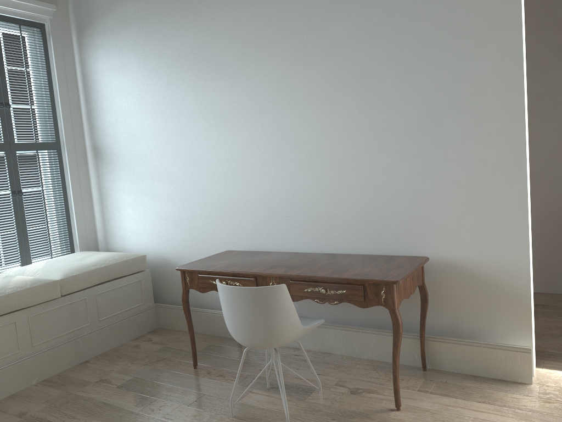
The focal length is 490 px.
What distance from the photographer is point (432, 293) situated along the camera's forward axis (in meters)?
2.85

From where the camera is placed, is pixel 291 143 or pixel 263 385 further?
pixel 291 143

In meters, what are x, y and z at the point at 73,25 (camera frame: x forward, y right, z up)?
(4.16, -1.78, 1.58)

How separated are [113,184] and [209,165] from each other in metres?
1.08

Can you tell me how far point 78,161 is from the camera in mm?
4252

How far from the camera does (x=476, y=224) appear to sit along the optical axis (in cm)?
266

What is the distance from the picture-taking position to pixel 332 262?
9.16ft

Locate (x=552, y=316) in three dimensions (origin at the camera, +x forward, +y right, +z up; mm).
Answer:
(3461, 1934, -751)

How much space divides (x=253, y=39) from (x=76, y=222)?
2248 mm

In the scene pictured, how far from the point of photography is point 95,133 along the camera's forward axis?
4202 millimetres

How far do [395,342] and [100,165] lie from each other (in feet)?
9.87

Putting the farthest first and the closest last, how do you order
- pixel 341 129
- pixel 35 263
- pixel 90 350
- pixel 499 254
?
pixel 35 263 → pixel 90 350 → pixel 341 129 → pixel 499 254

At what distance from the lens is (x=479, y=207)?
8.67ft

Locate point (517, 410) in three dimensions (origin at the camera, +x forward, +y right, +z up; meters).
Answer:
(2.30, 1.12, -0.94)

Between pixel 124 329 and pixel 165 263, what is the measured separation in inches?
23.6

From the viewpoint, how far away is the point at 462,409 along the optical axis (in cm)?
235

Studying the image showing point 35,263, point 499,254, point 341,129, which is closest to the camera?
point 499,254

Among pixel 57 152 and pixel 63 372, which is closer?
pixel 63 372

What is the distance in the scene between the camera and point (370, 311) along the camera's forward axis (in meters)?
3.07

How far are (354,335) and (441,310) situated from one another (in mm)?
556

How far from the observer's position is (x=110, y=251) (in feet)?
14.1

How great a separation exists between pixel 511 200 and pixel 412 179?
1.75 feet

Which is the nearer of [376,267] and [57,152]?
[376,267]
